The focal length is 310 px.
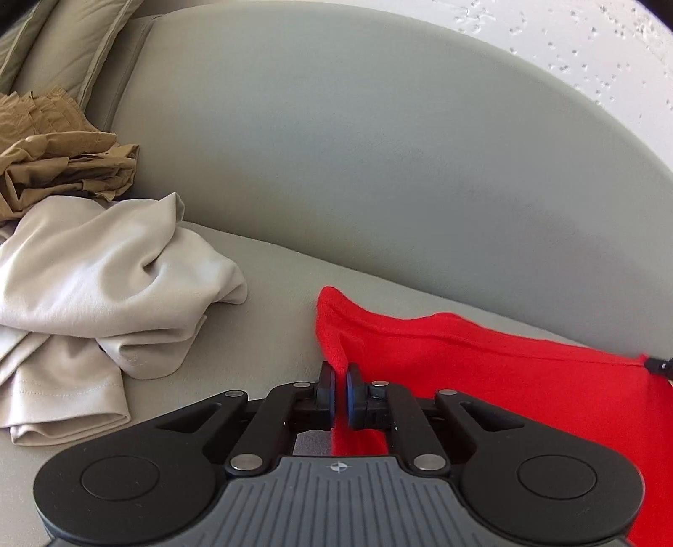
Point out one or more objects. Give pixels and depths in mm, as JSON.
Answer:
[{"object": "crumpled beige garment", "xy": [96, 285], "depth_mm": 122}, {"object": "sofa seat", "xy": [269, 337], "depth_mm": 177}, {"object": "red garment", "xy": [484, 370], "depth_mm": 183}]

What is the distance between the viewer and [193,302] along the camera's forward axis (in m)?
0.14

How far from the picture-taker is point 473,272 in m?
0.28

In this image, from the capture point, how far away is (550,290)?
0.27m

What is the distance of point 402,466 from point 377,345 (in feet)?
0.41

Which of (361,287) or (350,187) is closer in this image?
(361,287)

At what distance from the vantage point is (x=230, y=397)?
9.0 centimetres

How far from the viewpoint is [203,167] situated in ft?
0.98

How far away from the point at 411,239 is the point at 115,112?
15.16 inches

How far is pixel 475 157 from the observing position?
0.26 meters

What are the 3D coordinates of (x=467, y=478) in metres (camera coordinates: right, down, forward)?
(0.026, 0.038, 0.051)

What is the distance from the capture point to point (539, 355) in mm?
194

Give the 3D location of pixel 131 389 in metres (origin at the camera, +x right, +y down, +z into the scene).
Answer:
(-0.104, 0.049, 0.125)

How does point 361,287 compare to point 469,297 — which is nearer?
point 361,287

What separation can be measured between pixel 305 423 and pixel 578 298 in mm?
327

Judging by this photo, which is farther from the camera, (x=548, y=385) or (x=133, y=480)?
(x=548, y=385)

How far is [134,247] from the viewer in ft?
0.46

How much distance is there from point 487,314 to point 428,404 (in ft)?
0.65
